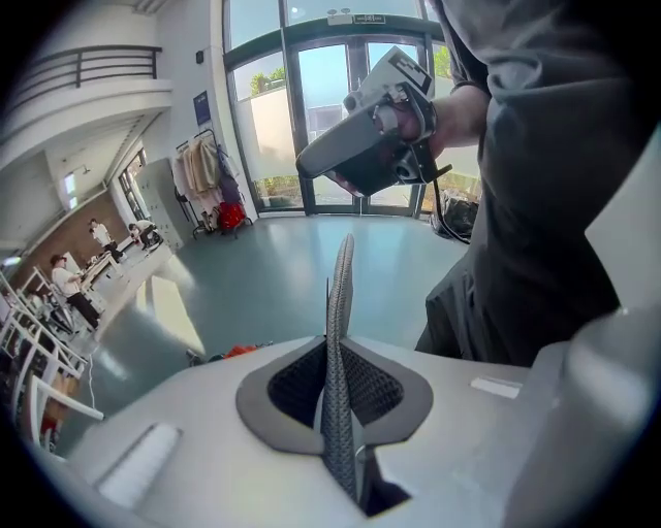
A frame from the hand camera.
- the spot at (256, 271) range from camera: 59.6 in
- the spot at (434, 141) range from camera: 6.1 in
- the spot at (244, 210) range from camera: 87.9 in
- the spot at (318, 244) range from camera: 71.4 in
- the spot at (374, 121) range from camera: 4.4 in
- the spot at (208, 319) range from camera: 41.8 in
